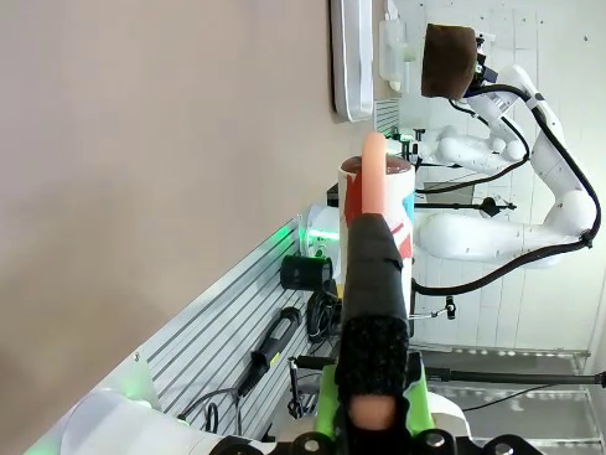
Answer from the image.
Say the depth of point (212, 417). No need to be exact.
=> 687 millimetres
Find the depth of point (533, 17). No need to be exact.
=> 3187 millimetres
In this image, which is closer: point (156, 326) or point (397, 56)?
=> point (156, 326)
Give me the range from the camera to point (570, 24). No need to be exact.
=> 3046 millimetres
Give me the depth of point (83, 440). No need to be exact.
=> 394 millimetres
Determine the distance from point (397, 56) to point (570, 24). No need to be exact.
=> 1999 millimetres
